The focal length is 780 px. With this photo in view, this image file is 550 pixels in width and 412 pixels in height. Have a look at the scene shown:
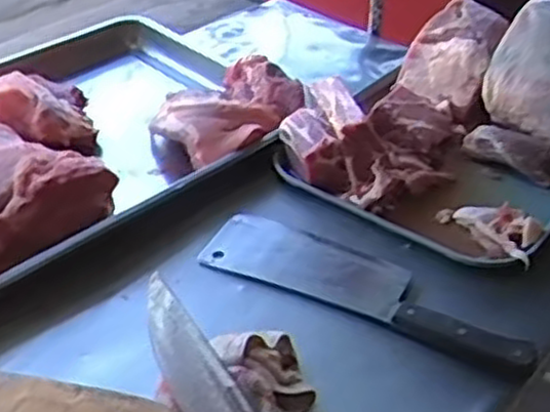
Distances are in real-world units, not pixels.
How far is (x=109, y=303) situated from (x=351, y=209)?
28.5 centimetres

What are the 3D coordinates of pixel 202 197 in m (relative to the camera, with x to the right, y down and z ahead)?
(-0.082, -0.010, 0.903)

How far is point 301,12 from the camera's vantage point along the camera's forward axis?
1.302 meters

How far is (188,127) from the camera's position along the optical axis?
944 mm

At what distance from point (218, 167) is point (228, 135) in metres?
0.052

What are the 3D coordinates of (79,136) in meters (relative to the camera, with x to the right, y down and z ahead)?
(-0.241, -0.086, 0.991)

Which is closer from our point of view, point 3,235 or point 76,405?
point 76,405

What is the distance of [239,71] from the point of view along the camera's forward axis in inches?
41.22

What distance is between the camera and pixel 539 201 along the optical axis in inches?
34.98

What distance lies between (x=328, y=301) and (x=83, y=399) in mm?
286

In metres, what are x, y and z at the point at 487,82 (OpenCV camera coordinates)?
(0.281, -0.163, 1.008)

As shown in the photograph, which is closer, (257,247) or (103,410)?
(103,410)

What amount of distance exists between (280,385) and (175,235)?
0.296 meters

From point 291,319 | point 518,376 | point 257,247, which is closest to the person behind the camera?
point 518,376

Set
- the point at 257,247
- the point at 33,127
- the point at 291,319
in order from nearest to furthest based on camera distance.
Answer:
the point at 291,319
the point at 257,247
the point at 33,127

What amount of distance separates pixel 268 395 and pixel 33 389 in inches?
7.29

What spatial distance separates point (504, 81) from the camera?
99.6 centimetres

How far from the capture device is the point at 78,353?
730 millimetres

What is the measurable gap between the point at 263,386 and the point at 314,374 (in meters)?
0.071

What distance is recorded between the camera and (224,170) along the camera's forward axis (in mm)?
932

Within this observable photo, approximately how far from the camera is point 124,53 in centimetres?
119.1

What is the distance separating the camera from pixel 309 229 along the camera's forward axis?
0.865 m

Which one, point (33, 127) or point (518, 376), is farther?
point (33, 127)
